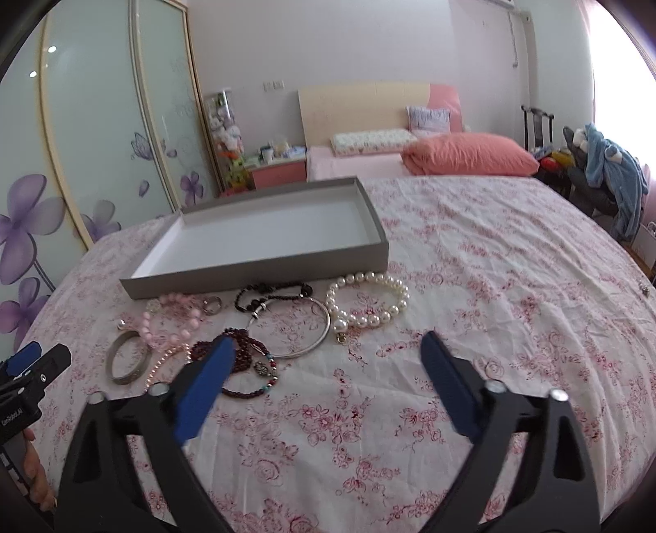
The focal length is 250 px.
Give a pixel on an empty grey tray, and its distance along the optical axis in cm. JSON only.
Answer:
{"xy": [262, 272], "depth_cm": 23.7}

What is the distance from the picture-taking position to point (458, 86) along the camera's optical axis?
1.718 m

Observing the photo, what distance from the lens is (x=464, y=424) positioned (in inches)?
2.42

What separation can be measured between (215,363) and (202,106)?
2.427m

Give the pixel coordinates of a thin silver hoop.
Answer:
(288,328)

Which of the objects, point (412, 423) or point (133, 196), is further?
point (133, 196)

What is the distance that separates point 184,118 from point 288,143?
0.930 m

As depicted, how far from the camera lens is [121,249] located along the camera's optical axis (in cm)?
39.7

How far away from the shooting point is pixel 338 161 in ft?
5.337

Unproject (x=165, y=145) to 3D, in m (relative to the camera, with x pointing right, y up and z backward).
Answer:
(-1.076, 0.802, -1.284)

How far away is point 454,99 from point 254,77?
1808mm

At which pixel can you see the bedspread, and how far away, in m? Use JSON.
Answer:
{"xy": [492, 287], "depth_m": 0.205}

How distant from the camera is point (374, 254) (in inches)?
9.11

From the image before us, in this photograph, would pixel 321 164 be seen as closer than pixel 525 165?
No

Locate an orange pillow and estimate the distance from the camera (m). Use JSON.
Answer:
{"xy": [468, 159], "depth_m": 0.982}

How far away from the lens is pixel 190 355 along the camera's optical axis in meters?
0.184

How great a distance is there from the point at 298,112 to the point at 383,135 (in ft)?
2.509

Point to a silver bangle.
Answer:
[126,363]

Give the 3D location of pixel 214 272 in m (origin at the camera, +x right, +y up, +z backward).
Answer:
(-0.112, -0.006, -0.234)

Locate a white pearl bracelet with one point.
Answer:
(369, 301)

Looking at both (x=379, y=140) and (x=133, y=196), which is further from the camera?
(x=379, y=140)

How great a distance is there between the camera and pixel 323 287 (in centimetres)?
24.0

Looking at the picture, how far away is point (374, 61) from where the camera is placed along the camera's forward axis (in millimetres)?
1628
